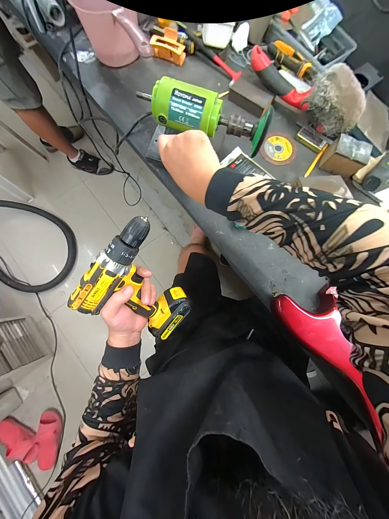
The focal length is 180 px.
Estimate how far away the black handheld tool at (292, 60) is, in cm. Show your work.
Edge pixels: (267, 44), (315, 77)
Actual size parallel to the image plane ≈ 14.4 cm
Apparent size = √((315 − 267)² + (77 − 44)²) = 58 px
Distance from the camera = focal length × actual size / apparent size = 180 × 14.4 / 58 = 44.7 cm
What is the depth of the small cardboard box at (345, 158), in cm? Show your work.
Edge pixels: (327, 148), (367, 164)
Actual size parallel to the image plane ≈ 9.8 cm
Apparent size = √((367 − 327)² + (164 − 148)²) = 43 px
Distance from the camera = focal length × actual size / apparent size = 180 × 9.8 / 43 = 41.0 cm
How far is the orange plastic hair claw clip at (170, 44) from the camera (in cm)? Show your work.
Edge pixels: (168, 27), (168, 61)
Actual size parallel to the image plane ≈ 8.8 cm
Apparent size = 61 − 27 = 34 px
Distance from the camera = focal length × actual size / apparent size = 180 × 8.8 / 34 = 46.6 cm
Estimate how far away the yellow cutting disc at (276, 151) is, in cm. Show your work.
Edge pixels: (260, 150), (296, 151)
Actual size parallel to the image plane ≈ 8.7 cm
Apparent size = √((296 − 260)² + (151 − 150)²) = 36 px
Distance from the camera = focal length × actual size / apparent size = 180 × 8.7 / 36 = 43.5 cm
